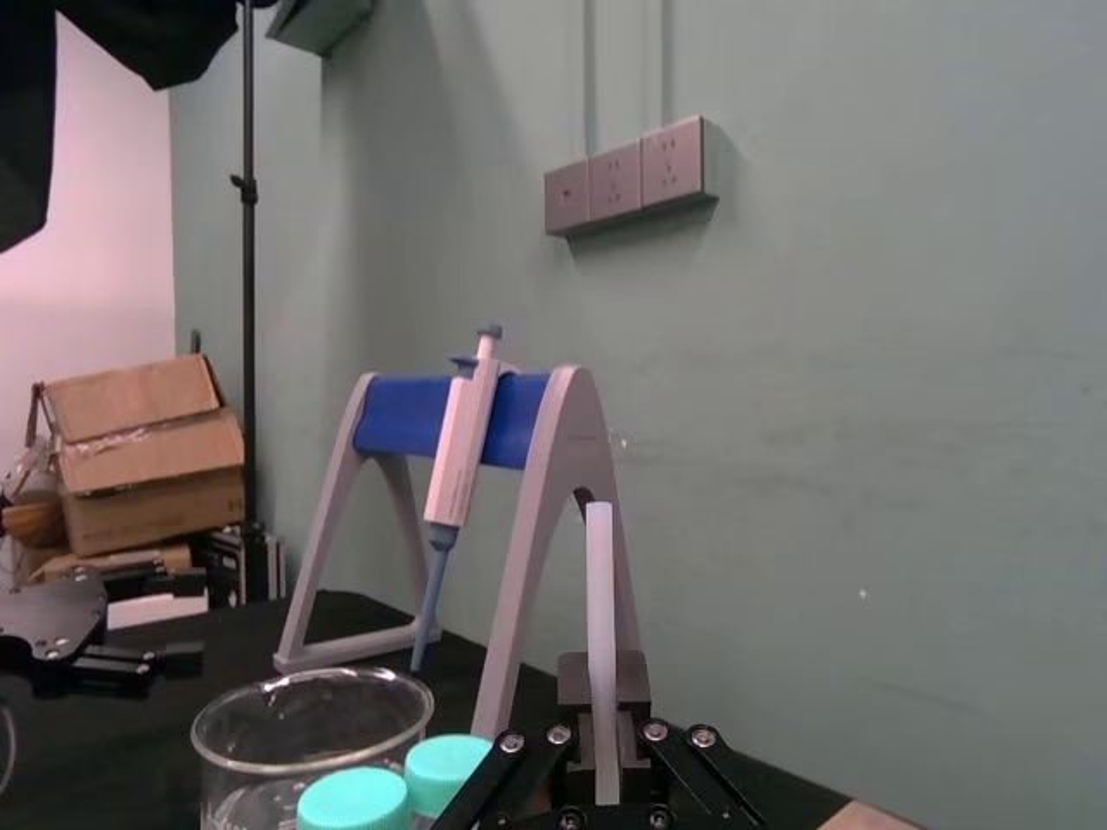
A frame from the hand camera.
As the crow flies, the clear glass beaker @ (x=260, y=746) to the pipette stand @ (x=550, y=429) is 23.2 cm.
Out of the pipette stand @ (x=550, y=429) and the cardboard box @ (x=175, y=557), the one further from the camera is the cardboard box.
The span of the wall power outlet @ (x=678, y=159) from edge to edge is 8.9 cm.
